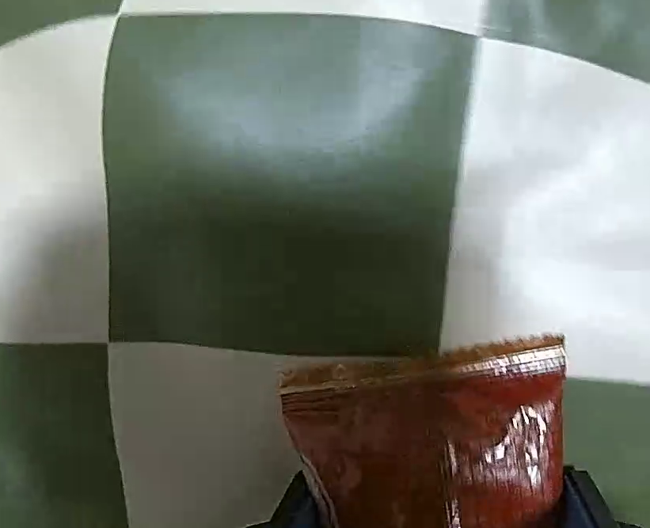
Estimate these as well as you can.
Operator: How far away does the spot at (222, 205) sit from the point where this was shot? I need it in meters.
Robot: approximately 0.105 meters
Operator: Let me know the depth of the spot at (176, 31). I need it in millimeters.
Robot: approximately 103 millimeters
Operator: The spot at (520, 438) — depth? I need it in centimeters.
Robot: approximately 9.0 centimeters
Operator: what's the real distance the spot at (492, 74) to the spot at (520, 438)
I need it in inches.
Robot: approximately 3.2 inches
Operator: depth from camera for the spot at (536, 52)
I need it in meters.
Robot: approximately 0.100 meters
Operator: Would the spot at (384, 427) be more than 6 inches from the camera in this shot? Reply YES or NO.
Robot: NO
